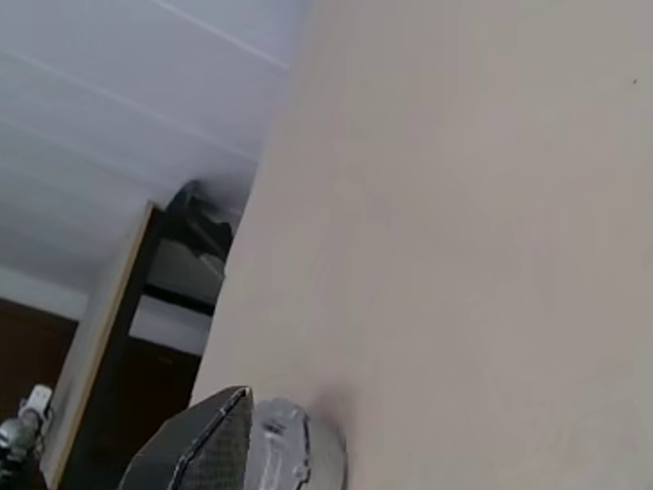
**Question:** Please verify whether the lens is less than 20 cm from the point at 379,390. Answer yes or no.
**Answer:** no

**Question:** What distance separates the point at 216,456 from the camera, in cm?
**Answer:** It's roughly 8.8 cm from the lens.

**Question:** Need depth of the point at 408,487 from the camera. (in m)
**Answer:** 0.286 m.

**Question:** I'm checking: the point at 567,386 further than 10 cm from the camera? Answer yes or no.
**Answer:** yes

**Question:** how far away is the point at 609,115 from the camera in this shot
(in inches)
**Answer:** Depth: 9.9 in.

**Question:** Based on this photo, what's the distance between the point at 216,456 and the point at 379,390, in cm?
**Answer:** Straight line: 25.7 cm.

